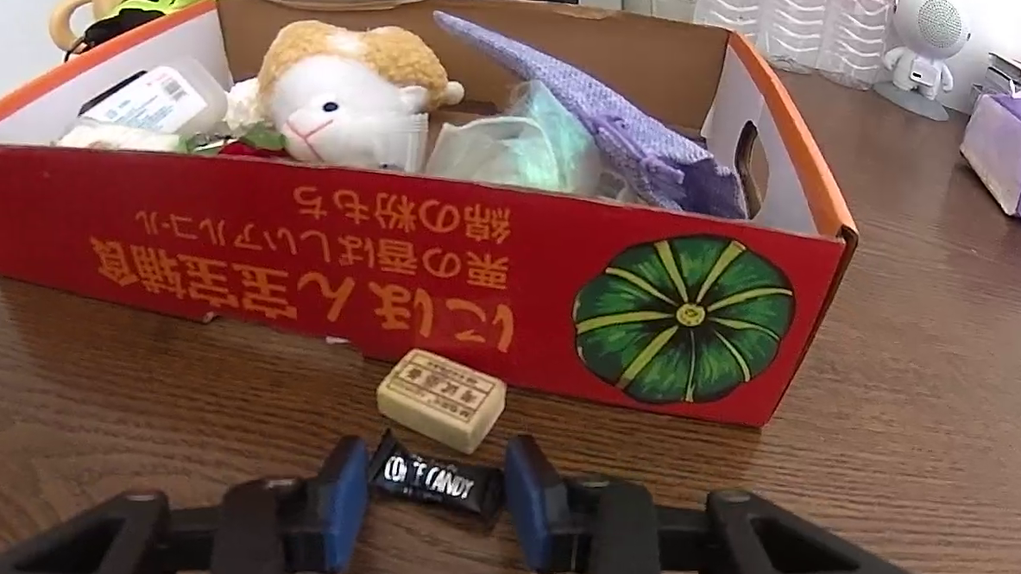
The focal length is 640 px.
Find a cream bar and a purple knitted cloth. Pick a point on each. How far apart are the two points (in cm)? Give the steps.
Cream bar: at (443, 399), depth ≈ 17.6 cm
Purple knitted cloth: at (608, 111), depth ≈ 19.6 cm
Difference in the image plane ≈ 10.3 cm
Depth difference = 19.6 - 17.6 = 2.0 cm
Distance = √(difference in the image plane² + depth difference²) = √(10.3² + 2.0²) = 10.5 cm
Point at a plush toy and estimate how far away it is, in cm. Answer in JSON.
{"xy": [339, 93], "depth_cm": 26.3}
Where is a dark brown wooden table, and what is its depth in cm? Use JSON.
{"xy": [3, 413], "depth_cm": 18.3}
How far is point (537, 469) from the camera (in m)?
0.12
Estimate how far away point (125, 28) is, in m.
0.43
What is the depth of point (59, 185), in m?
0.19
